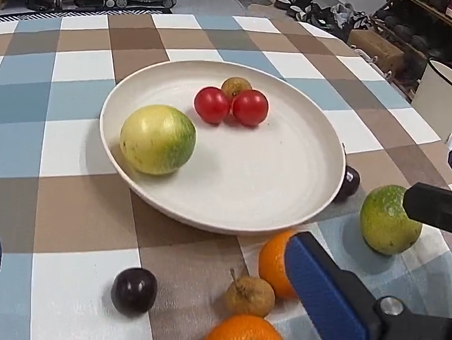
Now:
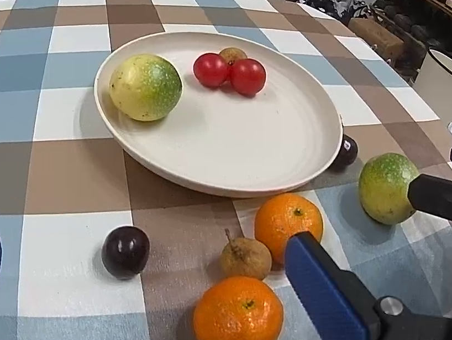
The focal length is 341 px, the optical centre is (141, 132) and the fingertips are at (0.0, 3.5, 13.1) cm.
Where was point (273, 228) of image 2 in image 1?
[277, 265]
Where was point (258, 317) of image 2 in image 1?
out of view
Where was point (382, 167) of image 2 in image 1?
[383, 200]
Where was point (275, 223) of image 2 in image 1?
[279, 261]
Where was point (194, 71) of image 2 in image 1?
[195, 106]
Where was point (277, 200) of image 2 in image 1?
[281, 236]
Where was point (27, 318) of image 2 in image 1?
out of view
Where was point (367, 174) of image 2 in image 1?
[368, 206]
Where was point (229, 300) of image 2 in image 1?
out of view
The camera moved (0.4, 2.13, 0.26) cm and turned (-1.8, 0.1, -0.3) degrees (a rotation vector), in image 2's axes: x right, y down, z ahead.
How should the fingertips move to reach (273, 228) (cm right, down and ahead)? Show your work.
In image 1: (277, 265)
Lens distortion: too large to triangulate
Depth ≈ 19.2 cm
Right of the camera ≈ 8.1 cm
Down from the camera ≈ 5.8 cm
From the fingertips = (right, down, depth) − fingertips = (8.1, 5.8, 19.2) − (0.0, 3.5, 13.1) = (8.1, 2.3, 6.1) cm
Would the fingertips close on that exact spot? no
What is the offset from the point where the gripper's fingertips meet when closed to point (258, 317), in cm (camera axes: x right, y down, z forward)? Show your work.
In image 1: out of view, so can't triangulate
Depth ≈ 14.4 cm
Right of the camera ≈ 5.8 cm
Down from the camera ≈ 9.1 cm
From the fingertips = (right, down, depth) − fingertips = (5.8, 9.1, 14.4) − (0.0, 3.5, 13.1) = (5.8, 5.6, 1.3) cm
Would the fingertips close on that exact spot? no
